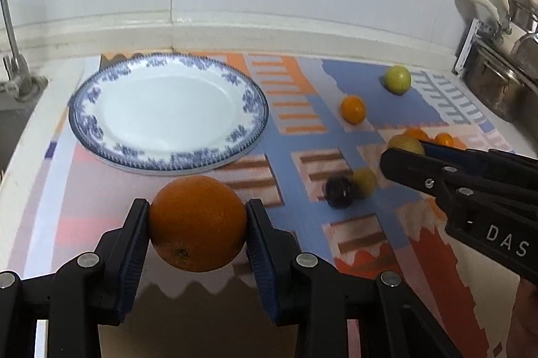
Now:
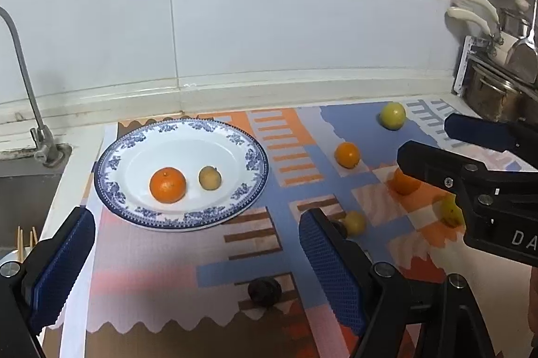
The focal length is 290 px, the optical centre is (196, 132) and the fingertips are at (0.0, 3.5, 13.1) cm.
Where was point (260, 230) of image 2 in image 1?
[258, 180]
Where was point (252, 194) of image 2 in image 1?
[250, 138]
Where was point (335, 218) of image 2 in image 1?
[343, 174]
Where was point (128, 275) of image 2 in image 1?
[102, 218]
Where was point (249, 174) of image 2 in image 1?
[247, 116]
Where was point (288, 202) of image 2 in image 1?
[289, 151]
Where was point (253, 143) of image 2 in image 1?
[251, 85]
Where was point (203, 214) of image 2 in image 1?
[193, 156]
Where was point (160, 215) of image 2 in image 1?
[143, 154]
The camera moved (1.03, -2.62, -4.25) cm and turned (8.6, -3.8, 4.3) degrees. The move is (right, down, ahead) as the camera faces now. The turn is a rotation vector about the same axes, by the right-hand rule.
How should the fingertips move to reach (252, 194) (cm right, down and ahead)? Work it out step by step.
In image 1: (250, 138)
Lens distortion: small
With the camera's turn undone = (250, 138) rotated by (-8.6, 3.8, -4.3) degrees = (273, 177)
Parallax in x = 273 − 252 = 21 px
Pixels from centre = 273 − 196 = 77 px
Depth = (focal length × move right − pixels from centre × move ahead) ÷ parallax = (290 × 1.03 − 77 × (-4.25)) ÷ 21 = (298.7 − (-327.25)) ÷ 21 = 625.95 ÷ 21 = 29.8 cm
Right of the camera ≈ 5.9 cm
Down from the camera ≈ 6.5 cm
From the fingertips = (right, down, depth) − fingertips = (5.9, 6.5, 29.8) − (0.0, 3.5, 13.1) = (5.9, 3.0, 16.7) cm
Between the fingers? no
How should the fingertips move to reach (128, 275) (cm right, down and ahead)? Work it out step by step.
In image 1: (102, 218)
Lens distortion: too large to triangulate
Depth by eye ≈ 24.0 cm
Right of the camera ≈ -6.3 cm
Down from the camera ≈ 13.2 cm
From the fingertips = (right, down, depth) − fingertips = (-6.3, 13.2, 24.0) − (0.0, 3.5, 13.1) = (-6.3, 9.7, 10.9) cm
Between the fingers? no
